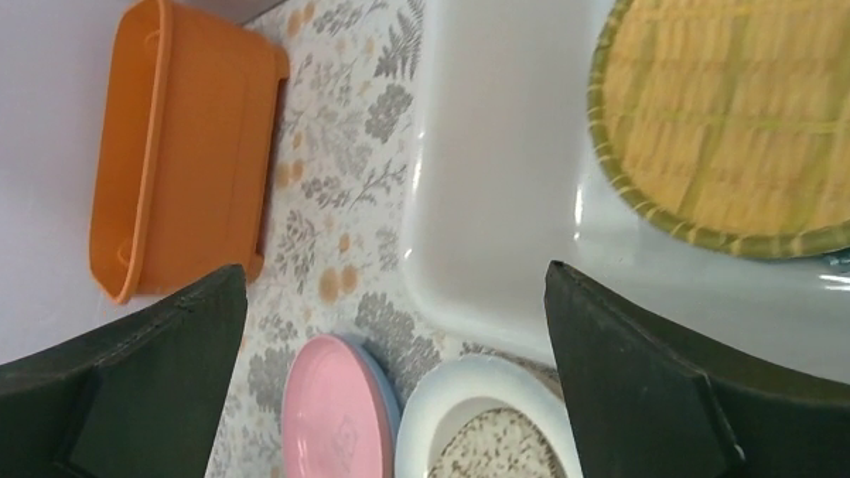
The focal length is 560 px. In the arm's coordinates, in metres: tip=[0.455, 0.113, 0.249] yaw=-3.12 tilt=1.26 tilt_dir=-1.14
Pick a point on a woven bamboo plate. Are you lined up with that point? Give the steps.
Woven bamboo plate: pixel (722, 81)
Going straight down, the gripper lands at: (735, 294)
Error right in the image ≈ 0.019 m, ignoring height (the point only appears left of the landing spot because of the viewpoint)
Error up in the image ≈ 0.103 m
Image right, in the arm's axes = (cos(yaw), sin(yaw)) = (cos(-3.12), sin(-3.12)) = (-1.000, -0.022)
Image up, in the arm's axes = (-sin(yaw), cos(yaw)) = (0.022, -1.000)
Move = error right × image right + error up × image up = 0.019 × (-1.000, -0.022) + 0.103 × (0.022, -1.000) = (-0.017, -0.103) m
Target = tip + move = (0.455, 0.113) + (-0.017, -0.103) = (0.438, 0.010) m
Distance to move = √((-0.017)² + (-0.103)²) = 0.104 m
Lined up (within 0.02 m)? 0.104 ≥ 0.02, so no
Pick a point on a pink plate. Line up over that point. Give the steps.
Pink plate: pixel (335, 430)
Going straight down, the gripper lands at: (735, 294)
Error right in the image ≈ -0.371 m
Error up in the image ≈ -0.123 m
Image right, in the arm's axes = (cos(yaw), sin(yaw)) = (cos(-3.12), sin(-3.12)) = (-1.000, -0.022)
Image up, in the arm's axes = (-sin(yaw), cos(yaw)) = (0.022, -1.000)
Move = error right × image right + error up × image up = -0.371 × (-1.000, -0.022) + (-0.123) × (0.022, -1.000) = (0.368, 0.131) m
Target = tip + move = (0.455, 0.113) + (0.368, 0.131) = (0.823, 0.244) m
Distance to move = √(0.368² + 0.131²) = 0.391 m
Lined up before the move (within 0.02 m)? 0.391 ≥ 0.02, so no
